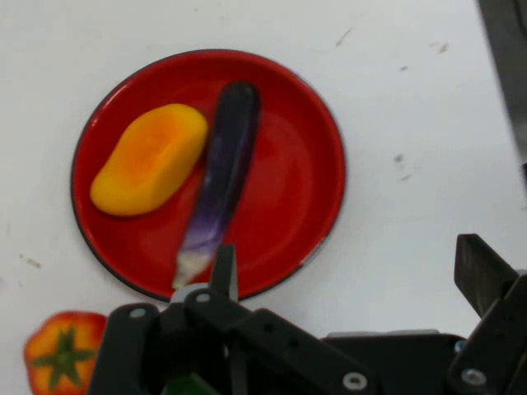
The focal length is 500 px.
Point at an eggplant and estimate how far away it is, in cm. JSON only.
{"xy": [221, 182], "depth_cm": 42.1}
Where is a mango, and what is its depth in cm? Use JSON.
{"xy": [148, 159], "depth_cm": 41.5}
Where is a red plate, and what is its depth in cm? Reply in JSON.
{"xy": [288, 188], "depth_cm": 44.7}
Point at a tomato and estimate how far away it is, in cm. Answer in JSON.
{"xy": [64, 350], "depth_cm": 36.2}
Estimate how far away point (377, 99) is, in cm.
48.1
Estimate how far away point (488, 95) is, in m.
0.48
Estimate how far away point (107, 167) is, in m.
0.42
